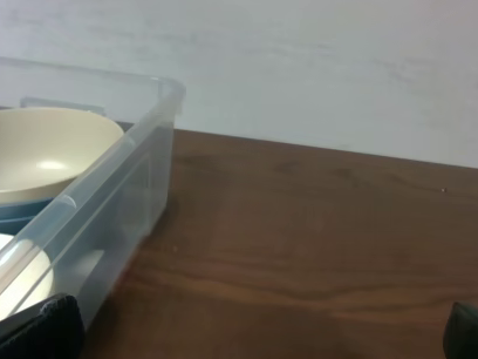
<question>Suppose you drive the end effector forward by 0.05 m. Would you still come up short of the container near (90, 228)? Return a boolean.</question>
<answer>True</answer>
<question>What's the left-right separation from the fingertips to the container near (90, 228)?</question>
<answer>0.102 m left, roughly.</answer>
